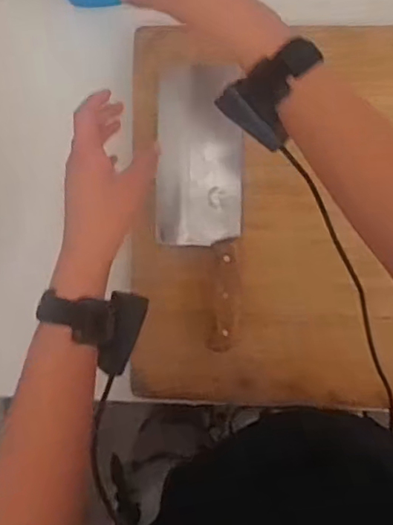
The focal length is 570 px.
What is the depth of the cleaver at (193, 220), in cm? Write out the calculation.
Edge pixels: (218, 64), (213, 350)
True size ~ 32.6 cm
Size in the image = sqrt((218 - 213)**2 + (350 - 64)**2) = 286 px
Distance = focal length * true size / size in the image = 570 * 32.6 / 286 = 65.0 cm
